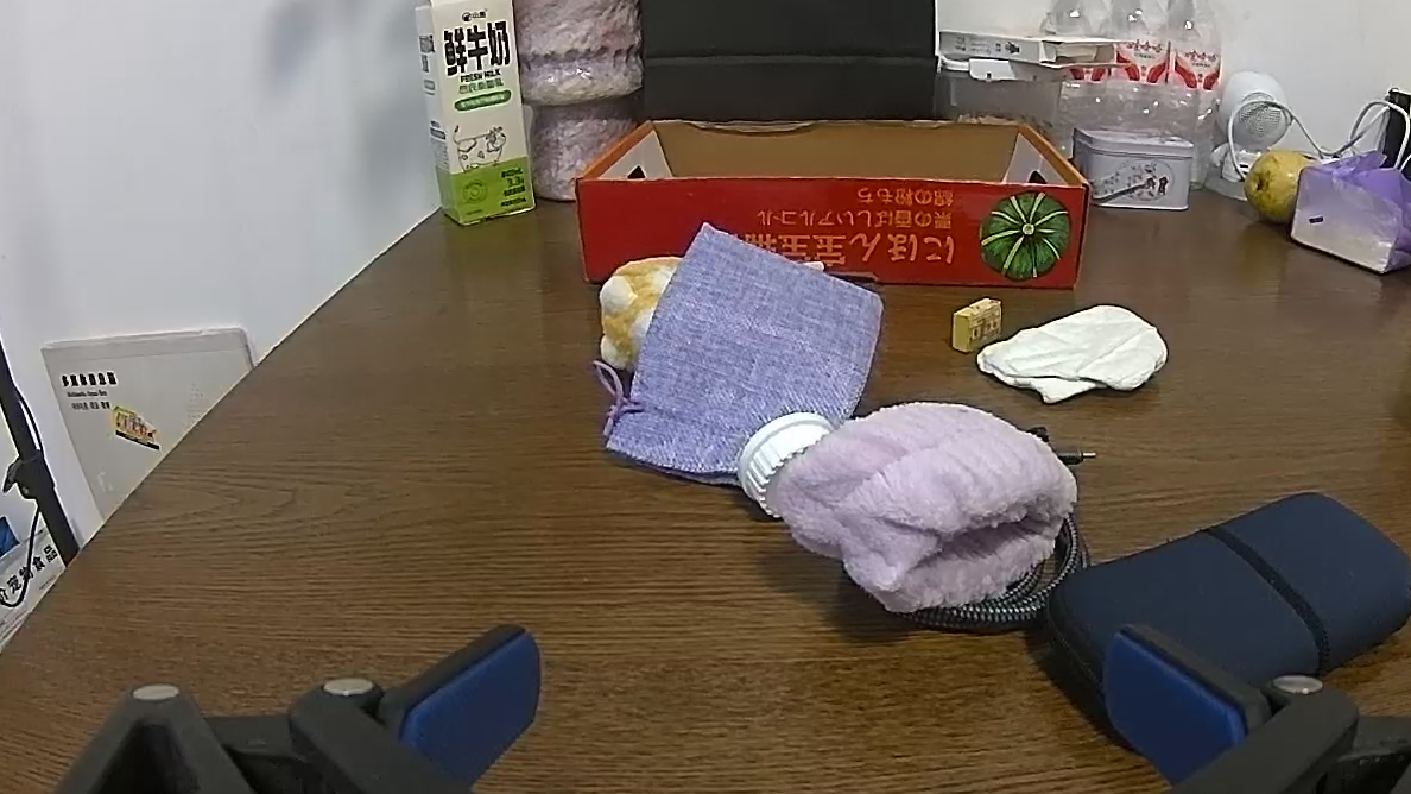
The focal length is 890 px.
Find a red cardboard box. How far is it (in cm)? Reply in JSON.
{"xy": [962, 203], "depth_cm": 53.3}
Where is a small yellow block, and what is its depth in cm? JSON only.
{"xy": [976, 322], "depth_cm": 46.7}
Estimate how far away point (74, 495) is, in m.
1.031
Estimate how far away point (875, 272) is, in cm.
55.8
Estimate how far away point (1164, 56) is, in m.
0.774
